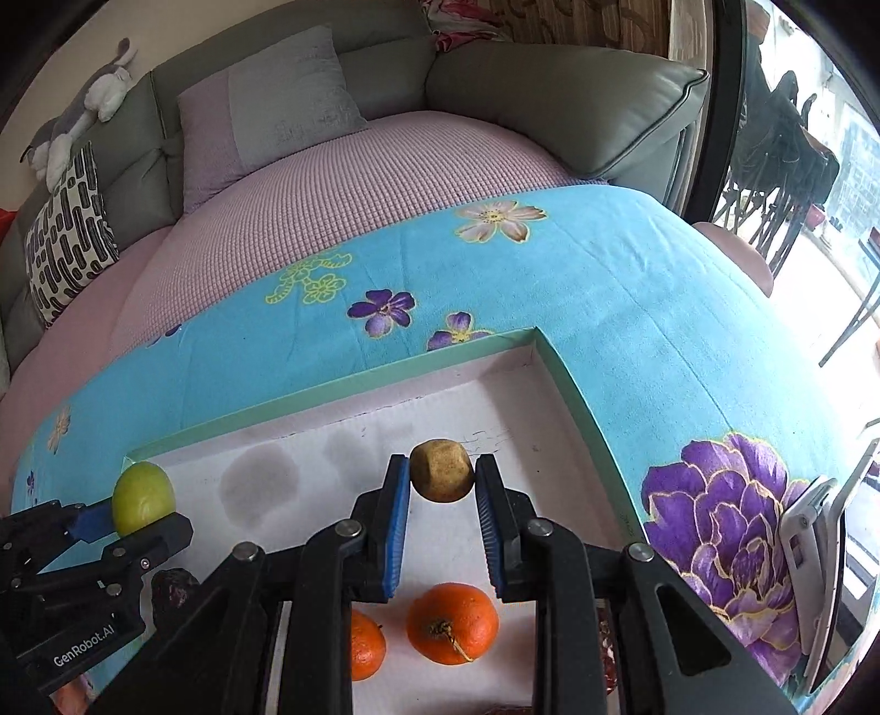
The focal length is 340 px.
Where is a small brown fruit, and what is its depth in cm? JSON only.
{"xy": [441, 469], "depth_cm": 11.0}
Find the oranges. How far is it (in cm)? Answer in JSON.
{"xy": [452, 622], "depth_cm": 9.8}
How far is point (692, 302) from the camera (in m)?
0.190
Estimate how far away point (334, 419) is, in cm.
18.4
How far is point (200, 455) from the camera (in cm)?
18.1
